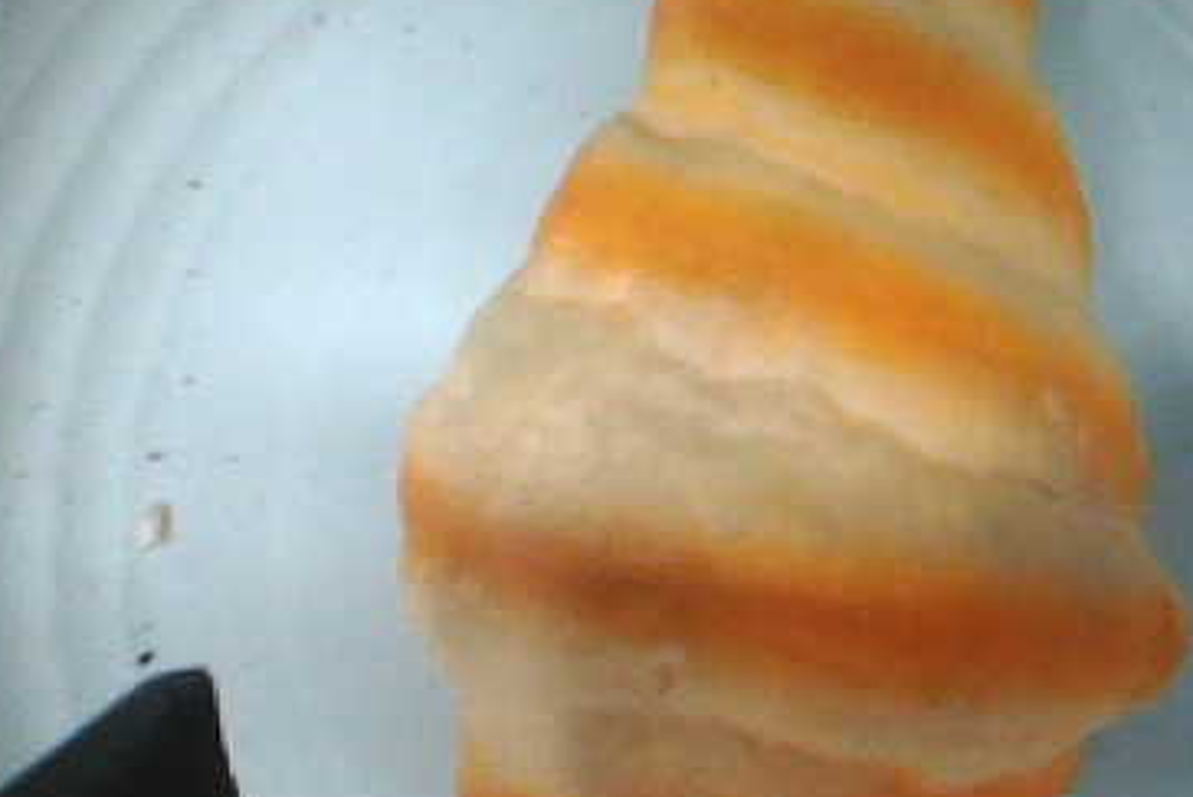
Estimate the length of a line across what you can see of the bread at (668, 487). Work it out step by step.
Actual span: about 7.7 cm
Endpoints: (409, 547), (1125, 384)
Span in pixels = sqrt((1125 - 409)^2 + (547 - 384)^2) = 734 px
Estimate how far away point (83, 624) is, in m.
0.179
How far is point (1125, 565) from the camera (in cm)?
16.3
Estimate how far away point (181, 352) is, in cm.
18.5
